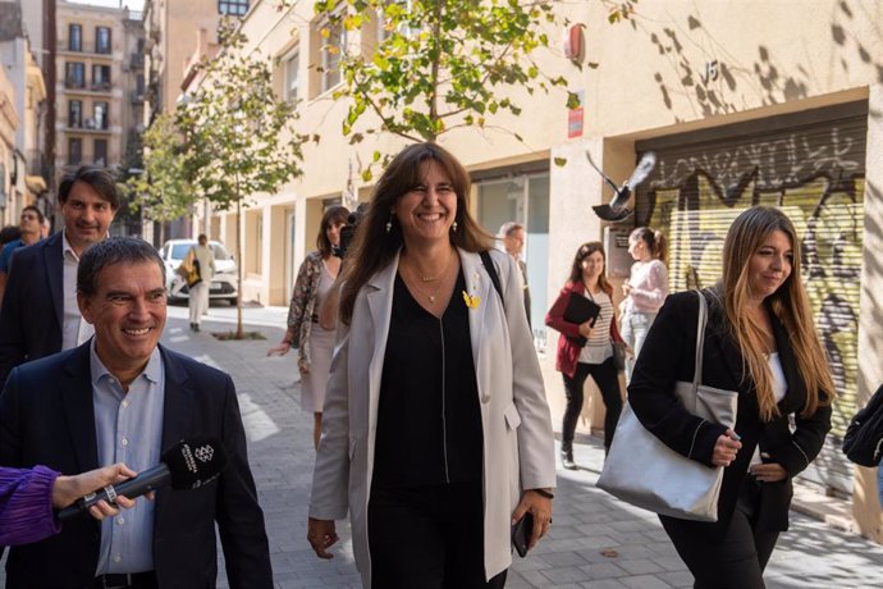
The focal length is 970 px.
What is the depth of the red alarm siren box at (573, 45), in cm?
949.2
